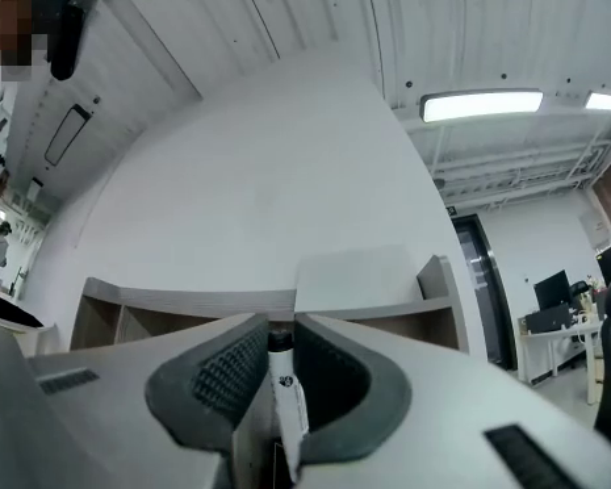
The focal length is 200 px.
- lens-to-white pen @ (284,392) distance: 110 mm
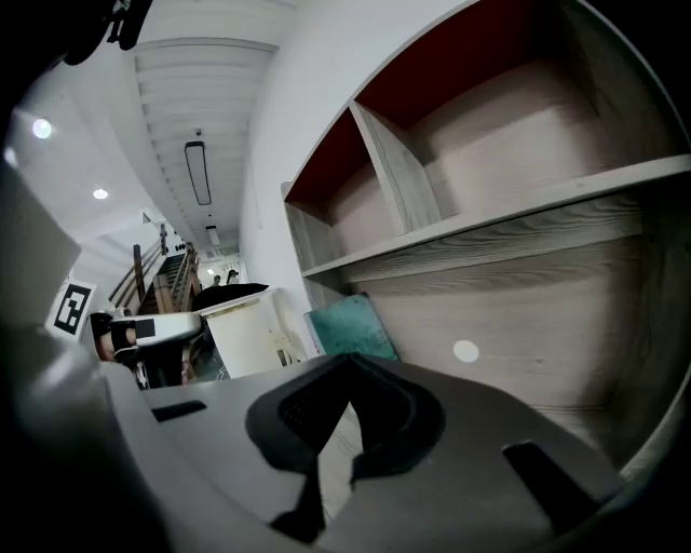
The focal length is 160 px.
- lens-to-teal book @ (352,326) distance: 374 mm
